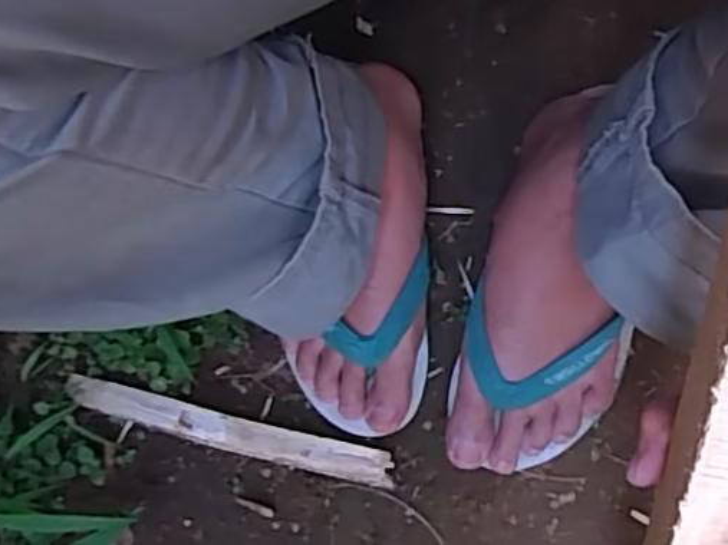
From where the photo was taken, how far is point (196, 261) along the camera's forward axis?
0.399m

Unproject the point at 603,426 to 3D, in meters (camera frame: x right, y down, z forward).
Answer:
(0.162, 0.104, 0.556)

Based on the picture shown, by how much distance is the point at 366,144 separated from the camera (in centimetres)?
47.1

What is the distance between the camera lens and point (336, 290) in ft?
1.530

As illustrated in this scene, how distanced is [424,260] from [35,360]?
272 millimetres

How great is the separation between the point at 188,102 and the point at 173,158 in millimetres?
27

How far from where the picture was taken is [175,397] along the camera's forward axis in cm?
58.3

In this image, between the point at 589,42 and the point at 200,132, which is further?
the point at 589,42

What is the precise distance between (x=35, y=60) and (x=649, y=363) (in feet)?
1.454

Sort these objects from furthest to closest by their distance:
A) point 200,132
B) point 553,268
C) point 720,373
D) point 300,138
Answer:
point 553,268, point 300,138, point 200,132, point 720,373

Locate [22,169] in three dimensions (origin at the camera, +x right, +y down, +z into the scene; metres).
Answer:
(-0.104, -0.031, 0.250)

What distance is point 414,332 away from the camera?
548mm

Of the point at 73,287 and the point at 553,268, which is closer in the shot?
the point at 73,287

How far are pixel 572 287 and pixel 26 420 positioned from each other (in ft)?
1.241

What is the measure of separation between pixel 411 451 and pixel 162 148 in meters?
0.323

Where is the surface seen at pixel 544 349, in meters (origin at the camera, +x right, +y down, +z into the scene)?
(0.113, 0.048, 0.514)

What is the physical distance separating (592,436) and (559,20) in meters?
0.298

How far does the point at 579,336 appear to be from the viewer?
51.6 cm

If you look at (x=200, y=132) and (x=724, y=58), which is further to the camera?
(x=200, y=132)

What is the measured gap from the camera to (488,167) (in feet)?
1.956

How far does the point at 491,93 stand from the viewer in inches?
23.63

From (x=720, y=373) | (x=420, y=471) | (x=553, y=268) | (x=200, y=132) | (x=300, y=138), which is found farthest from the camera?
(x=420, y=471)

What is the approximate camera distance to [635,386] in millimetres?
556
